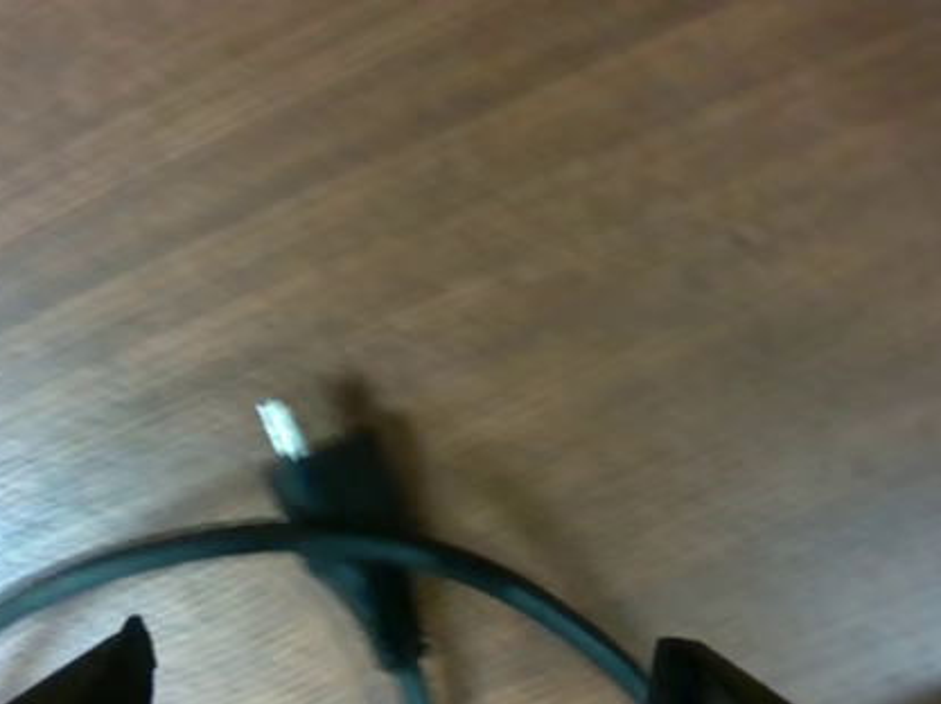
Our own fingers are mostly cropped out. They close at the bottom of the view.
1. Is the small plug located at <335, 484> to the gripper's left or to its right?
Easy: left.
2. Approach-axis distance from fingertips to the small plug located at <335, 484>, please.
The small plug located at <335, 484> is 0.048 m ahead.
